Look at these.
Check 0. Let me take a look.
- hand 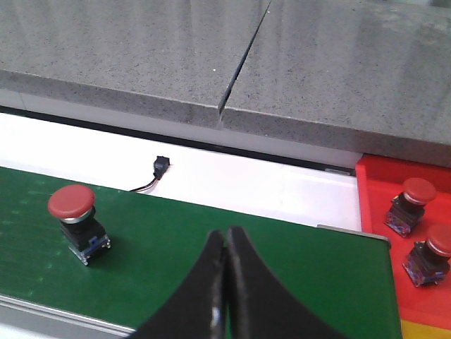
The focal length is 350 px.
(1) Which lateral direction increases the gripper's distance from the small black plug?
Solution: right
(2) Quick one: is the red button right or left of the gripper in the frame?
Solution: left
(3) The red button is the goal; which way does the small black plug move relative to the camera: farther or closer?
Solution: closer
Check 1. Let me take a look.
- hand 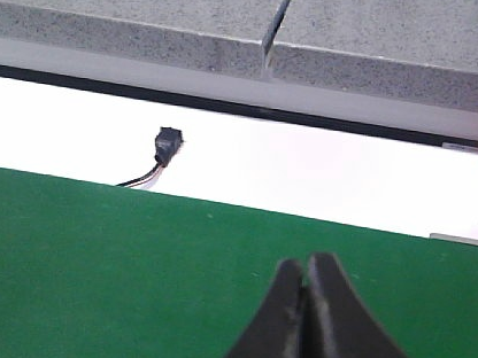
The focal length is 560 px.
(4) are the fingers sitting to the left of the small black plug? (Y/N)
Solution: N.
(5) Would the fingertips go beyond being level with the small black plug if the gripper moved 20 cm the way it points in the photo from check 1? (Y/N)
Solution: N.
